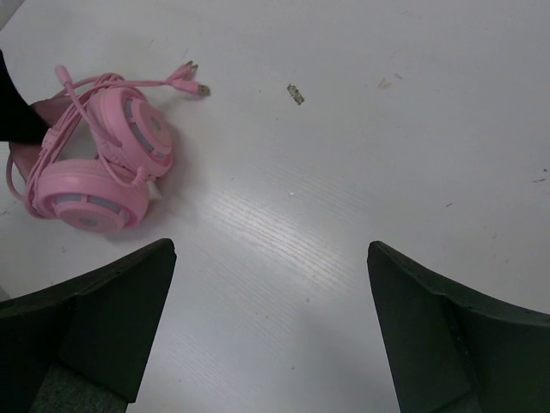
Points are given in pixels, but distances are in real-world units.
how far away is the spot at pixel <155, 381> from the spot at pixel <117, 126>
Tell me briefly. -> Around 255 millimeters.
What's the depth to the spot at pixel <379, 272>? Tell me briefly. -> Maybe 132 millimeters.
How far off is the spot at pixel <352, 241> from whoever took this picture? Tell me briefly. -> Roughly 328 millimeters.
